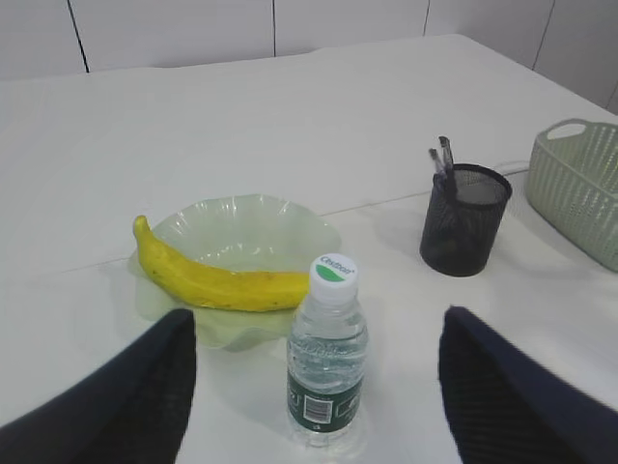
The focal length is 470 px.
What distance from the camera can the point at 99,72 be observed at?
3.329 feet

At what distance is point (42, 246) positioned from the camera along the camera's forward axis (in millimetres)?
582

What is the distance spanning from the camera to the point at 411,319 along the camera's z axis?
0.50 metres

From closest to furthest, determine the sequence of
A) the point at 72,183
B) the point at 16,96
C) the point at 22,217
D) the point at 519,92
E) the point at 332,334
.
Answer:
the point at 332,334, the point at 22,217, the point at 72,183, the point at 16,96, the point at 519,92

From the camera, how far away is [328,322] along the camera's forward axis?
31.7 centimetres

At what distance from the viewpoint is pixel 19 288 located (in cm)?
52.5

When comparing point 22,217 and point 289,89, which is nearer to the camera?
point 22,217

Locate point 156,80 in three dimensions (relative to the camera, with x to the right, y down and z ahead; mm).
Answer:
(-318, -281, 991)

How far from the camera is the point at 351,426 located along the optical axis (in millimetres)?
390

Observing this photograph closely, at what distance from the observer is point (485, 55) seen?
3.811 ft

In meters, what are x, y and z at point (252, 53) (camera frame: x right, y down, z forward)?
(-0.134, -0.376, 1.101)

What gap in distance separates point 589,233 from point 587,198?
45 millimetres

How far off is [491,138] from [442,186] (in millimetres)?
344

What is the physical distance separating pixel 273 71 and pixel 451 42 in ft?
1.63

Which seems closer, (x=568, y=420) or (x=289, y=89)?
(x=568, y=420)

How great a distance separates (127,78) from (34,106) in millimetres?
192

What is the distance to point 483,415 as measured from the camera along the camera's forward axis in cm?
9.4

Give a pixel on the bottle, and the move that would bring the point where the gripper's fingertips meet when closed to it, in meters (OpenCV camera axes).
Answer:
(327, 359), offset (0.010, 0.067, 0.208)
